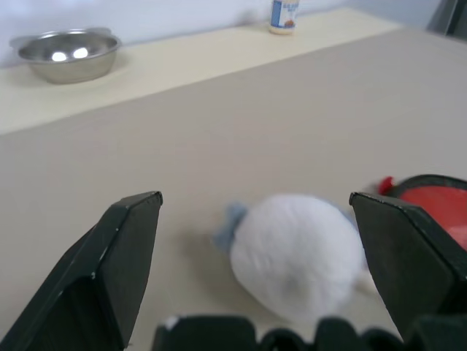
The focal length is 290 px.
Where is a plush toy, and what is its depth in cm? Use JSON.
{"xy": [300, 252], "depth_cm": 15.2}
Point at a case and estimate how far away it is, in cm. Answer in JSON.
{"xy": [430, 201], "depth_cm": 23.5}
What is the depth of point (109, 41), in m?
0.479
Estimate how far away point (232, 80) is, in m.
0.456
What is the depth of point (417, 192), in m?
0.243
